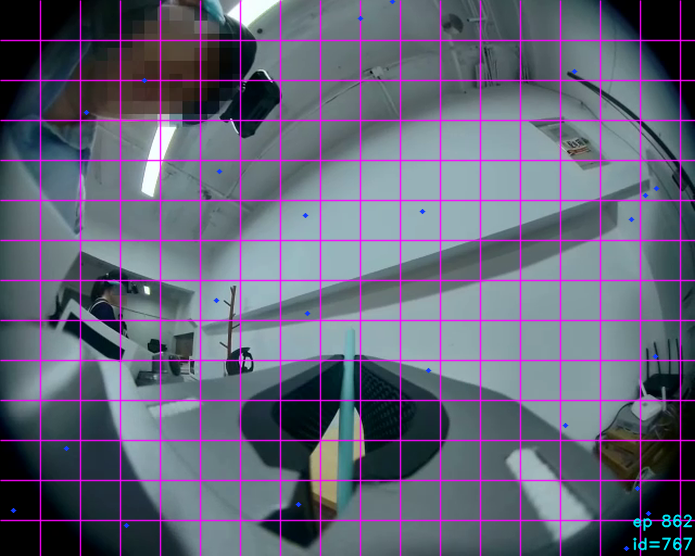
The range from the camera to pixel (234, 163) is 174.4 centimeters.
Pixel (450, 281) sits 75.1 centimeters from the camera.
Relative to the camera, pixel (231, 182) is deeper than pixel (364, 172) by 86.8 centimeters.
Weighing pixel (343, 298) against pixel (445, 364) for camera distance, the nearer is pixel (445, 364).
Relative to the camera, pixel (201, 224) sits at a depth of 269.8 centimeters.
